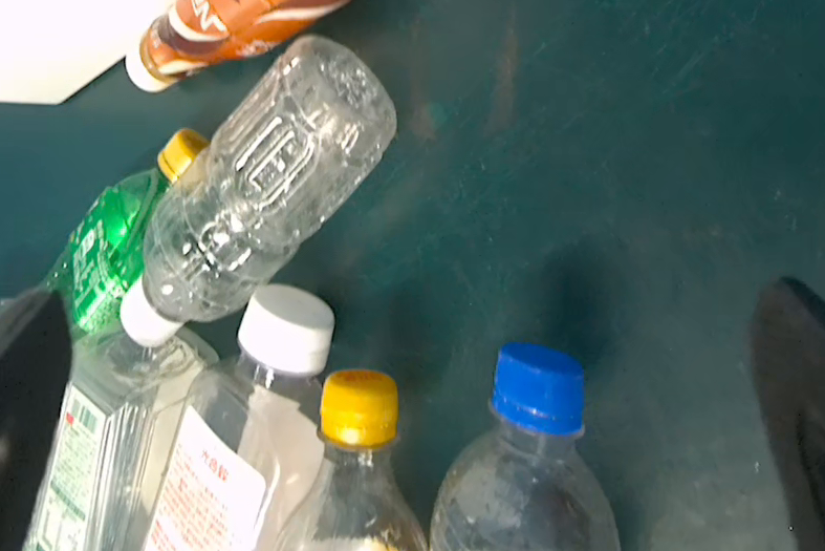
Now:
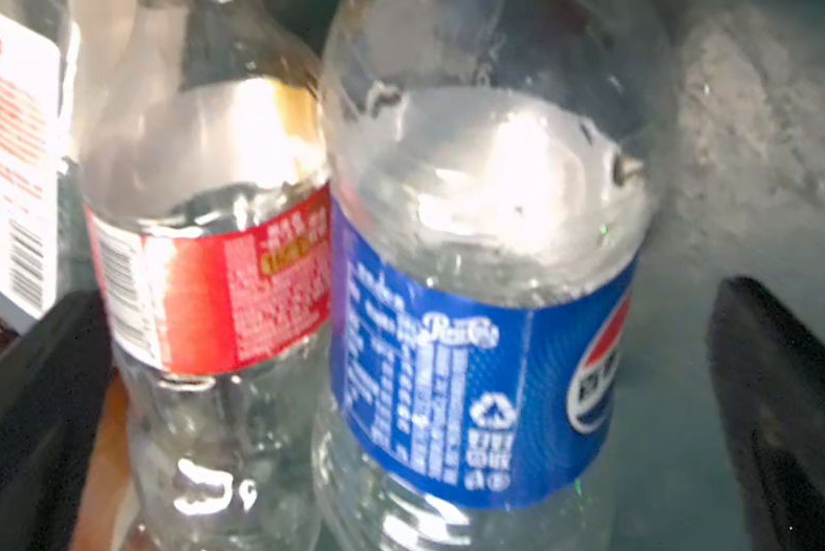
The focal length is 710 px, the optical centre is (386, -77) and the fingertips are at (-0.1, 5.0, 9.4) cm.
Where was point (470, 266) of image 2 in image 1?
out of view
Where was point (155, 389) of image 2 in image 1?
out of view
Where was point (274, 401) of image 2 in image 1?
out of view
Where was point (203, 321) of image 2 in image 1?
out of view
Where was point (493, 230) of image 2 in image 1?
out of view
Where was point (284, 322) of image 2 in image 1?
out of view
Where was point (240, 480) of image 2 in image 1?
out of view
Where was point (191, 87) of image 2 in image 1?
[326, 534]
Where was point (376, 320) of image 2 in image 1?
out of view
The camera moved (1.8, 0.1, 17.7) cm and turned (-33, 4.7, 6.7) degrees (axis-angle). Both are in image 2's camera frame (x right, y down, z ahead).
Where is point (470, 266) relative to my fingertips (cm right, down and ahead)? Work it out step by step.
In image 1: out of view, so can't triangulate
Estimated depth ≈ 10.7 cm
Right of the camera ≈ 1.3 cm
Down from the camera ≈ 4.9 cm
Offset = (right, down, depth) - fingertips = (1.3, 4.9, 10.7) - (-0.1, 5.0, 9.4) = (1.4, -0.1, 1.3) cm
Between the fingers? maybe
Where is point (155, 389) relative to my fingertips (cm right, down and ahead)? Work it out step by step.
In image 1: out of view, so can't triangulate
Estimated depth ≈ 15.3 cm
Right of the camera ≈ -5.0 cm
Down from the camera ≈ 9.5 cm
Offset = (right, down, depth) - fingertips = (-5.0, 9.5, 15.3) - (-0.1, 5.0, 9.4) = (-4.9, 4.5, 5.9) cm
Between the fingers? no
